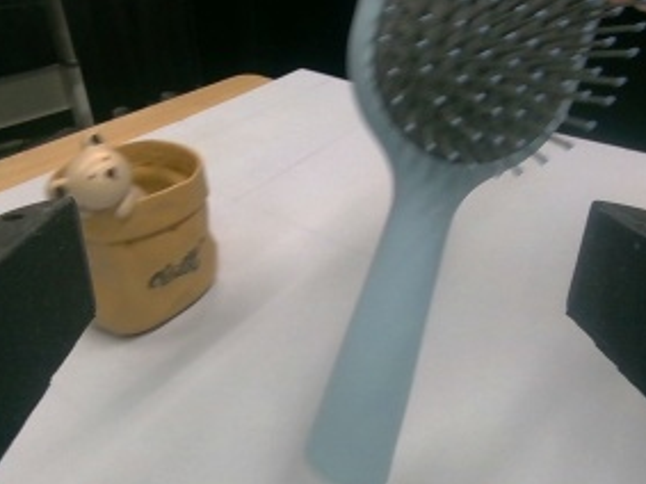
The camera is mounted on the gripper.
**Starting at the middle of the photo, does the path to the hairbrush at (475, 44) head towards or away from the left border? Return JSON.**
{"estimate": "away from"}

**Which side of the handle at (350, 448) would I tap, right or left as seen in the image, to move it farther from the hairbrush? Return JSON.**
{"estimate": "right"}

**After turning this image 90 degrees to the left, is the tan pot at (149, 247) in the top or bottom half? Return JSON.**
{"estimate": "bottom"}

